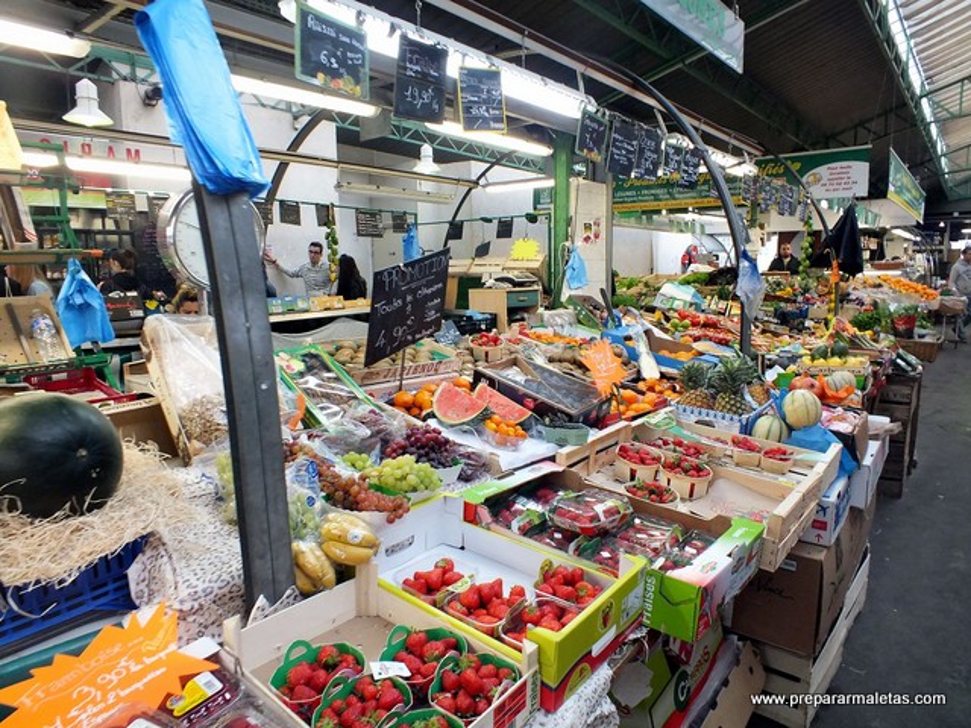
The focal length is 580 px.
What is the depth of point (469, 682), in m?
1.35
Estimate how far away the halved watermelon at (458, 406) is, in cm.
312.3
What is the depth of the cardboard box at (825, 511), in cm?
273.8
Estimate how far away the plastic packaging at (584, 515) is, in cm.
226.4
